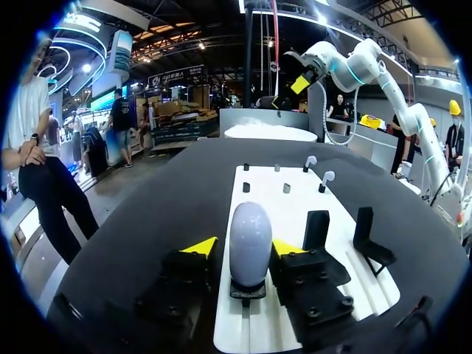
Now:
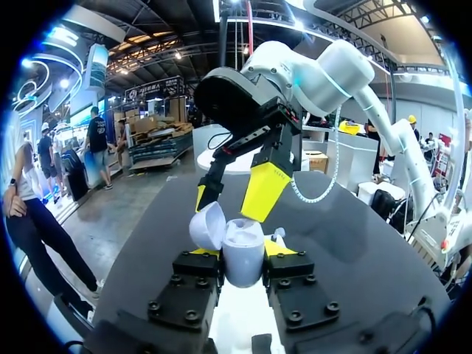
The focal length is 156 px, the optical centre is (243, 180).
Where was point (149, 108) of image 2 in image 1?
[172, 94]
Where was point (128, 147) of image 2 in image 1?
[151, 129]
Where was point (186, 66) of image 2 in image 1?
[210, 56]
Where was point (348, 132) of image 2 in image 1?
[369, 126]
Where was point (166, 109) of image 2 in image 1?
[189, 97]
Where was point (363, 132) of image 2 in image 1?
[384, 128]
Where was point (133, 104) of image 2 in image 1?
[156, 90]
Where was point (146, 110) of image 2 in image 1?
[169, 97]
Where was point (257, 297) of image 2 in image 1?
[299, 205]
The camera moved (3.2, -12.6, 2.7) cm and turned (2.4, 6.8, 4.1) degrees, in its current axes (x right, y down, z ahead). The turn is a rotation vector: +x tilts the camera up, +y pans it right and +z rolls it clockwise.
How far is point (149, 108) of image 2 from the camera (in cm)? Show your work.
Same point in image 1: (172, 94)
Lens distortion: too large to triangulate
Estimated depth ~ 376.2 cm
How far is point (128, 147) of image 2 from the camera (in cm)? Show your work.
Same point in image 1: (151, 129)
Lens distortion: too large to triangulate
Estimated depth ~ 243.9 cm
